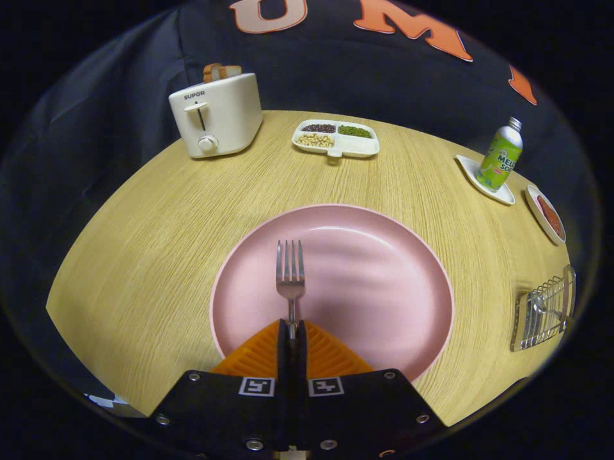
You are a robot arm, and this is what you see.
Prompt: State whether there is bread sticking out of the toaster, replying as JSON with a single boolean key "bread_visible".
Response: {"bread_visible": true}

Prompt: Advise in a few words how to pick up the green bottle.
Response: Grip its body gently, keeping it upright.

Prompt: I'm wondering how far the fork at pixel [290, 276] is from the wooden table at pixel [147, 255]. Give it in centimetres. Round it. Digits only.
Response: 17

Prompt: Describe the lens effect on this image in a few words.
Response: Wide-angle fisheye distortion with dark corners.

